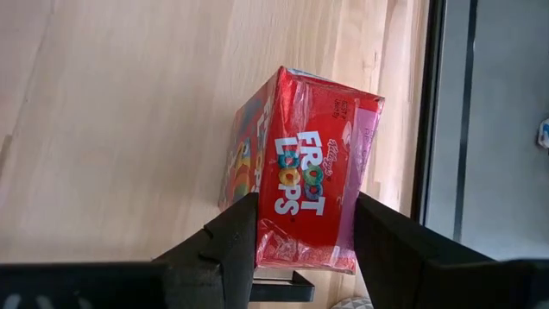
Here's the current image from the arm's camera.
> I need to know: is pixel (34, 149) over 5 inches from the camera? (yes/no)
Yes.
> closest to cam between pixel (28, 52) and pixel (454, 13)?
Pixel (28, 52).
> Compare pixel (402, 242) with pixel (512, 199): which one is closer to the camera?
Pixel (402, 242).
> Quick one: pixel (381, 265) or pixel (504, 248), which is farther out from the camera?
Pixel (504, 248).
